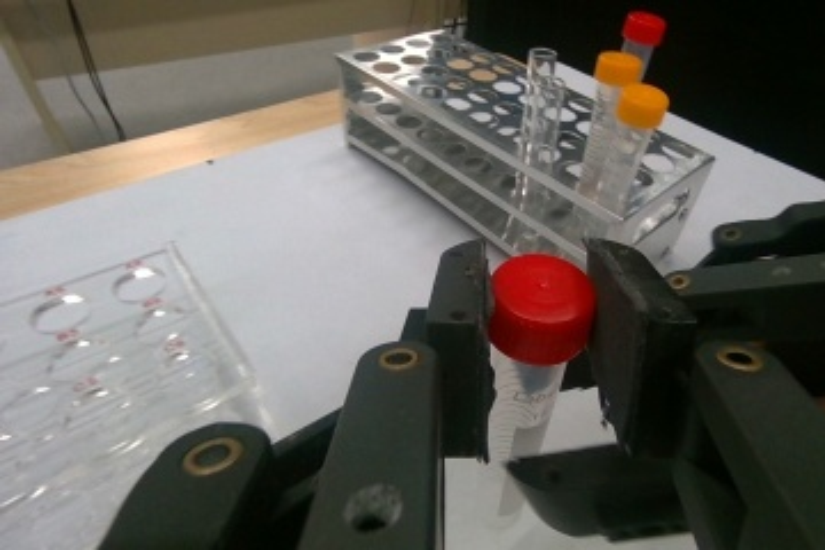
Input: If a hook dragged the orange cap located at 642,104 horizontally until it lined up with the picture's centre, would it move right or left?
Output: left
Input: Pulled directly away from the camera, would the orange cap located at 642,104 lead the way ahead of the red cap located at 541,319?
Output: yes
